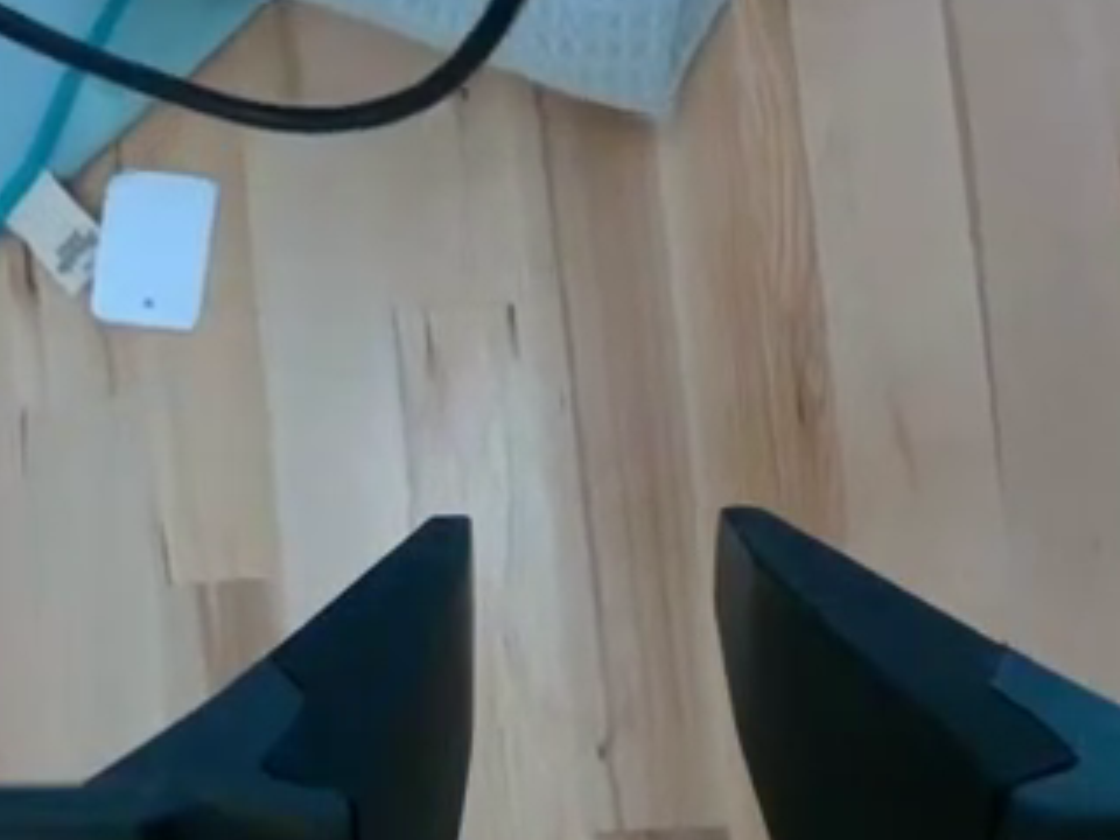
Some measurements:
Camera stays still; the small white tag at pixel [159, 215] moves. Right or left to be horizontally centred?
Right
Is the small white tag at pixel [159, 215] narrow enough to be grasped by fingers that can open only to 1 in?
Nope
